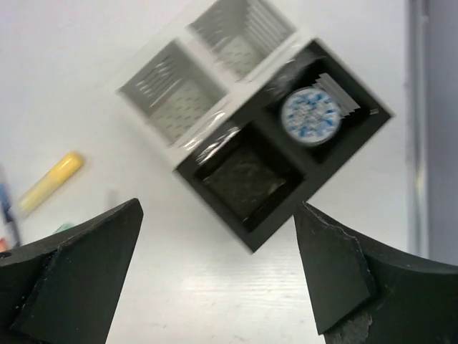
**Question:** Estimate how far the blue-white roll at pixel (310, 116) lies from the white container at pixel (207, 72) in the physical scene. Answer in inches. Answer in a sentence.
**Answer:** The real-world distance between the white container at pixel (207, 72) and the blue-white roll at pixel (310, 116) is approximately 4.3 inches.

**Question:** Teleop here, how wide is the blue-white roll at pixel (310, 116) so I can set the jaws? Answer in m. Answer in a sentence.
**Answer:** The width of the blue-white roll at pixel (310, 116) is 0.058 meters.

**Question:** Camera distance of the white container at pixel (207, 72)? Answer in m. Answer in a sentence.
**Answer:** From where the picture was taken, the white container at pixel (207, 72) is about 0.268 meters away.

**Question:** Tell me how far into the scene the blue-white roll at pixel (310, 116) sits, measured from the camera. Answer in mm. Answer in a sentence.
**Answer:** The depth of the blue-white roll at pixel (310, 116) is 276 millimeters.

